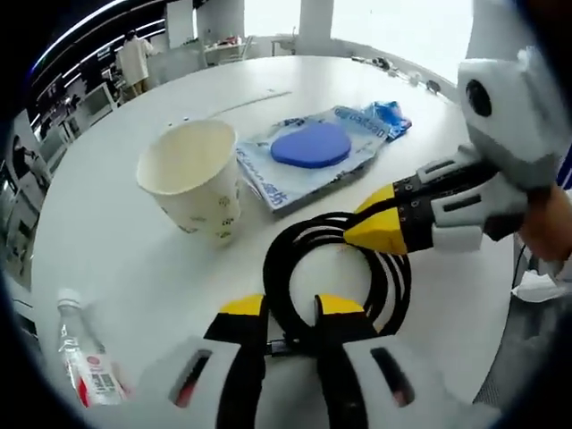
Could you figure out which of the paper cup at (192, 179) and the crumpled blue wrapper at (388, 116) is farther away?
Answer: The crumpled blue wrapper.
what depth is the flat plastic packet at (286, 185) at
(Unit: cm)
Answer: 17.7 cm.
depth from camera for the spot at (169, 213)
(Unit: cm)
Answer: 9.2 cm.
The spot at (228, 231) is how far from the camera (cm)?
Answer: 13.2 cm.
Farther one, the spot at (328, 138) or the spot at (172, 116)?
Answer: The spot at (172, 116).
